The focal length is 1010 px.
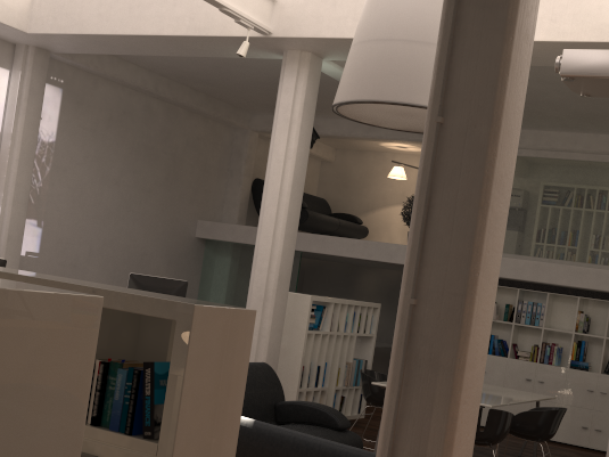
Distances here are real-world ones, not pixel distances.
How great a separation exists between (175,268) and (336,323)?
20.1ft

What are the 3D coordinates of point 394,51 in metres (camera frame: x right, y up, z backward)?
(0.75, 1.47, -8.54)

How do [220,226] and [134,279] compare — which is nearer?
[134,279]

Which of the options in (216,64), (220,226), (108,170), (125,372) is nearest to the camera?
(125,372)

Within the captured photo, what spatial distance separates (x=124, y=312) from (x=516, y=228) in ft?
46.1

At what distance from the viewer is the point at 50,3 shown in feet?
46.9

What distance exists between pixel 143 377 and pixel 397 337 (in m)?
1.41

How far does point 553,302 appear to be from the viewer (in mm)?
17477

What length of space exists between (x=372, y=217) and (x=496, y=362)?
7.03m

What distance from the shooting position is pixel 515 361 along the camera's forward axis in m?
17.3

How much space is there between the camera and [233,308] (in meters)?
4.74

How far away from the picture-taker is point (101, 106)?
17380 millimetres

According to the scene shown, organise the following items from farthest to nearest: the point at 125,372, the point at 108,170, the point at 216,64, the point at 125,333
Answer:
the point at 108,170, the point at 216,64, the point at 125,333, the point at 125,372

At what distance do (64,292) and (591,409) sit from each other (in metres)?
14.3

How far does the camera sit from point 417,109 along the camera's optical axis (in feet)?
28.1

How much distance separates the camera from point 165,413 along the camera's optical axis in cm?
445

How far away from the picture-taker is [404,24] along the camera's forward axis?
8.57 meters

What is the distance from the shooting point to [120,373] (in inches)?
182

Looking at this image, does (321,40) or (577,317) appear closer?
(321,40)

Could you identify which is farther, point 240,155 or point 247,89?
point 240,155

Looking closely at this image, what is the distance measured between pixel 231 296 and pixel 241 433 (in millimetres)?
13644

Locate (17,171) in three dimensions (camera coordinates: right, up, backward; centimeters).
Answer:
(-435, 86, -1531)

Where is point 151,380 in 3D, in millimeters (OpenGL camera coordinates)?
(-693, -687, -4544)
